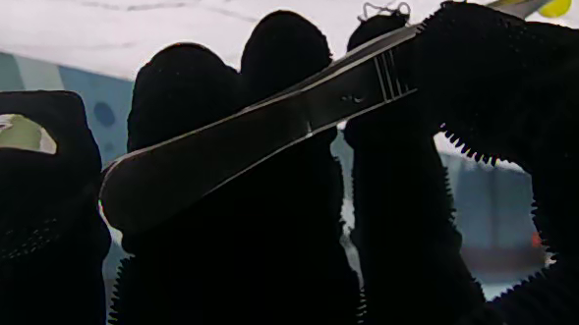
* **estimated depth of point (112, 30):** 12 in
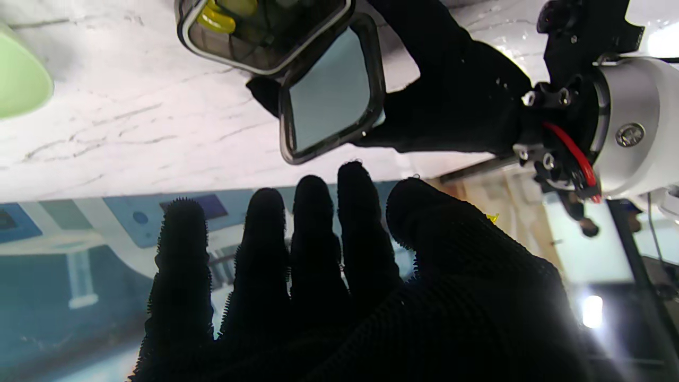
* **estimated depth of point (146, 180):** 13 in
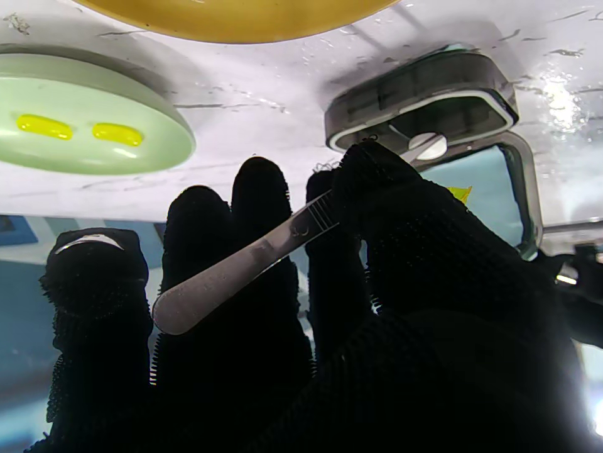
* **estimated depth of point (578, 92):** 7 in
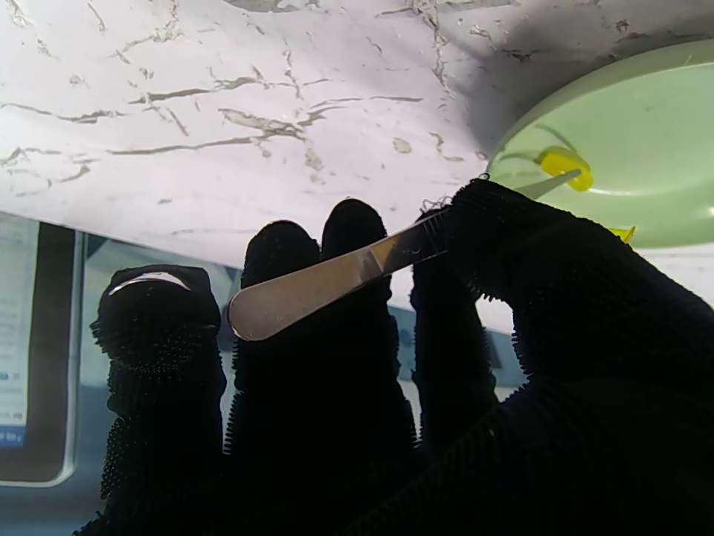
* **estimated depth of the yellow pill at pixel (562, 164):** 5 in
